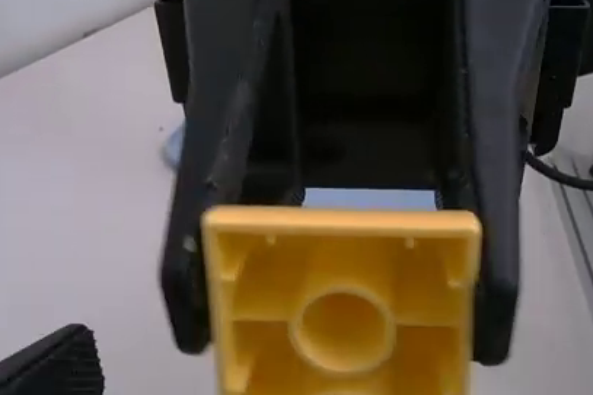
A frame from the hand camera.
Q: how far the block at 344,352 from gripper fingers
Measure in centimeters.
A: 3.2 centimeters.
